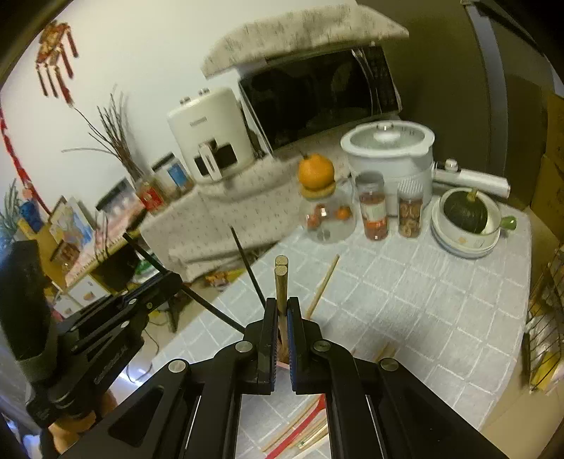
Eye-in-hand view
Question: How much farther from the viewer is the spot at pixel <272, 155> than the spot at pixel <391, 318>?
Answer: 264 mm

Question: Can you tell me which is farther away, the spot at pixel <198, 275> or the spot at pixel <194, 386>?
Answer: the spot at pixel <198, 275>

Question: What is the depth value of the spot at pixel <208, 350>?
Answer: 420 mm

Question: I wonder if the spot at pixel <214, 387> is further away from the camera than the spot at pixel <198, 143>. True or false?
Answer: false

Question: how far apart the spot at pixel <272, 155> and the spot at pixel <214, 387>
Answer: 625 mm

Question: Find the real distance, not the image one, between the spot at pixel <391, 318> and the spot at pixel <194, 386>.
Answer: 355 mm

